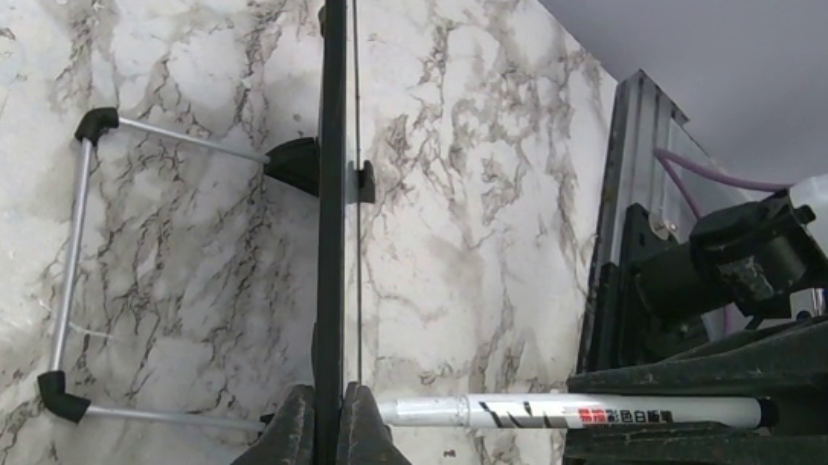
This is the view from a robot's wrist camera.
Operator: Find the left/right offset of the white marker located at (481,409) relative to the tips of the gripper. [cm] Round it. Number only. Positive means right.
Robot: 4
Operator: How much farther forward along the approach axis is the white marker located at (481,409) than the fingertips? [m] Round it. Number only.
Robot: 0.02
